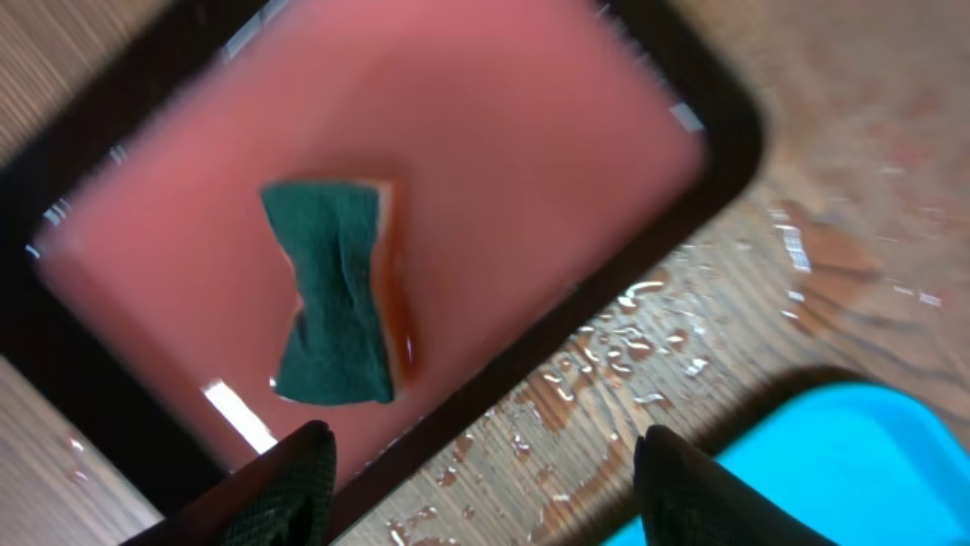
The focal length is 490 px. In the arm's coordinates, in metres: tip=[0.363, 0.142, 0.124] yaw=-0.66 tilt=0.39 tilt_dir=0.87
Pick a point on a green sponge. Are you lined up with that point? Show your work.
Green sponge: at (322, 211)
Where the gripper would land: (479, 333)
Offset right in the image ≈ -0.060 m
Offset up in the image ≈ 0.051 m
Image right, in the arm's axes = (cos(yaw), sin(yaw)) = (cos(-0.66), sin(-0.66)) = (0.790, -0.613)
Image up, in the arm's axes = (-sin(yaw), cos(yaw)) = (0.613, 0.790)
Move = offset right × image right + offset up × image up = -0.060 × (0.790, -0.613) + 0.051 × (0.613, 0.790) = (-0.016, 0.077) m
New position = tip + move = (0.363, 0.142) + (-0.016, 0.077) = (0.347, 0.219) m
Length of the move = √((-0.016)² + 0.077²) = 0.079 m
Lined up (within 0.02 m)? 0.079 ≥ 0.02, so no
